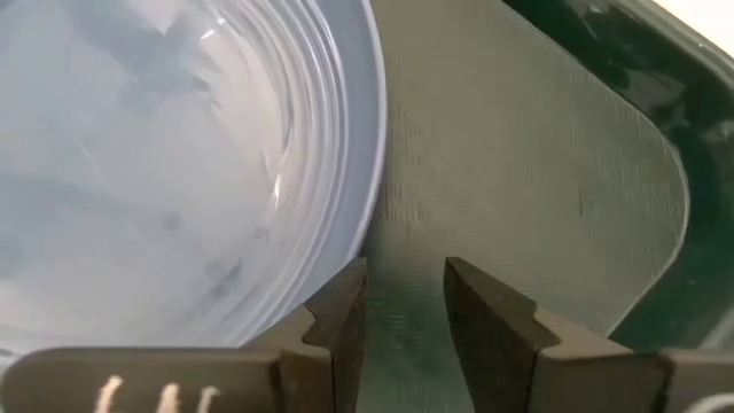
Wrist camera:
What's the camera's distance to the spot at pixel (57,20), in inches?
It's about 6.0 in away.

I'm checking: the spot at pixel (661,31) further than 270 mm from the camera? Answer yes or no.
No.

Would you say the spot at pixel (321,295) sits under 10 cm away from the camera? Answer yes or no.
Yes.

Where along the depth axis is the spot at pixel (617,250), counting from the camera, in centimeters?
About 12.6 cm.

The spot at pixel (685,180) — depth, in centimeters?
About 13.1 cm from the camera.

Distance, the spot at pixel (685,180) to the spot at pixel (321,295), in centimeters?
Close to 13.7 cm.

